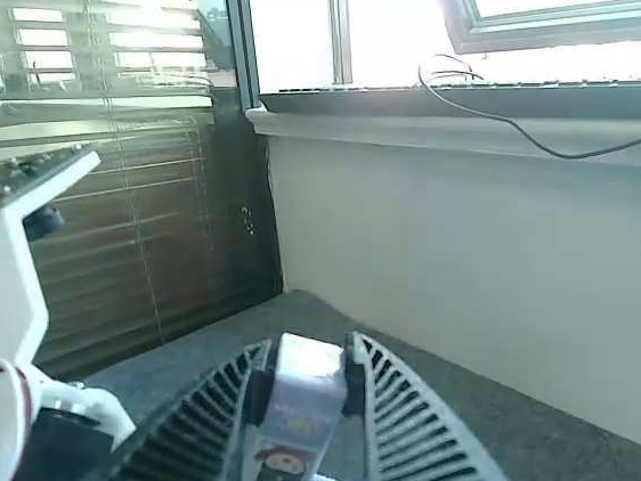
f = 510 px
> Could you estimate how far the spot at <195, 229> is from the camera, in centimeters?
Maybe 72 cm.
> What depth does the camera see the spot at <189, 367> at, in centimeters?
That's 61 cm.
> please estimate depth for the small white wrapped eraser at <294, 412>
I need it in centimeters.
I'd say 11 cm.
